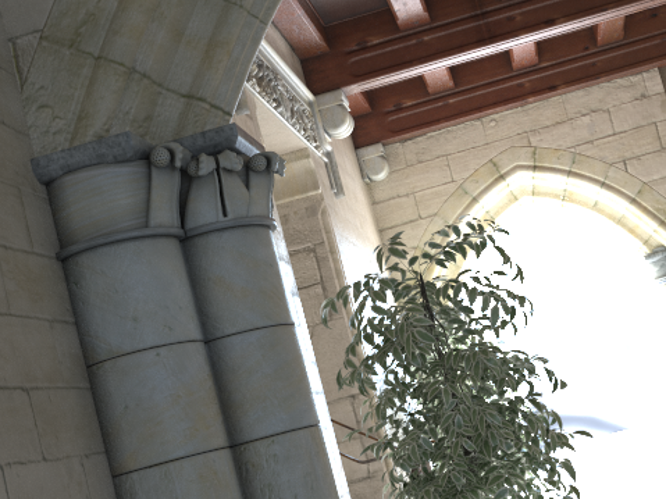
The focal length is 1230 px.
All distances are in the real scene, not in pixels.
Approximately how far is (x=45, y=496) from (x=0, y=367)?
244mm

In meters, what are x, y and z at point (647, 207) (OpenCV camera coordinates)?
(2.11, -0.28, 8.12)

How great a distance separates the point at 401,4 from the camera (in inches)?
255

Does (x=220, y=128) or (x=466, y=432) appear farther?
(x=466, y=432)

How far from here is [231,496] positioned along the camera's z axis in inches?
101

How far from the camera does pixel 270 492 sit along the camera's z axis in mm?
2631

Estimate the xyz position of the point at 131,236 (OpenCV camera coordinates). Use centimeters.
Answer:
(-41, -2, 258)

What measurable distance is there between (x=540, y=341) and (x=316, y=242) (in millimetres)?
4074

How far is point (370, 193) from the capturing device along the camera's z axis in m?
8.48

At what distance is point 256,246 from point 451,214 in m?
5.69

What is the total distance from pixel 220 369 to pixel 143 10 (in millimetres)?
779

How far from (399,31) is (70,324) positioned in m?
4.60

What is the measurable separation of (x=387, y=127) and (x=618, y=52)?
1631 millimetres

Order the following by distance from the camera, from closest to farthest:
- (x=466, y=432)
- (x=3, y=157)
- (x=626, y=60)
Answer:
(x=3, y=157) → (x=466, y=432) → (x=626, y=60)

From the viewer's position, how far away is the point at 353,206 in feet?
24.6

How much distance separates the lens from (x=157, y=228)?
103 inches

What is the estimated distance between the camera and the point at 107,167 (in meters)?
2.63

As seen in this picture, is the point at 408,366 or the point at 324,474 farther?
the point at 408,366

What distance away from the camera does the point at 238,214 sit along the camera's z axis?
2.74 m

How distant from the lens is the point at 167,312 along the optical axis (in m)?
2.59

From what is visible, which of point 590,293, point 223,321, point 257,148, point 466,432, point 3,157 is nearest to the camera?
point 3,157

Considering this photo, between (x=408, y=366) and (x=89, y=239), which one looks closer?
(x=89, y=239)

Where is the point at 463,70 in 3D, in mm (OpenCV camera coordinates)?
(885, -1213, 8310)
